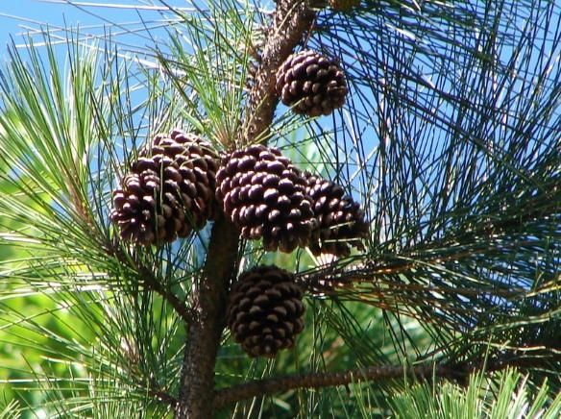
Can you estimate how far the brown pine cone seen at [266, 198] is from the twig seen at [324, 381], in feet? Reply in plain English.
About 0.5ft, straight-line.

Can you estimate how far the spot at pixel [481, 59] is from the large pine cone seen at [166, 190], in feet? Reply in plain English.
About 1.0ft, straight-line.

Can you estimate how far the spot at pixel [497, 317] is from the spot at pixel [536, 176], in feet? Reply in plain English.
About 0.4ft, straight-line.

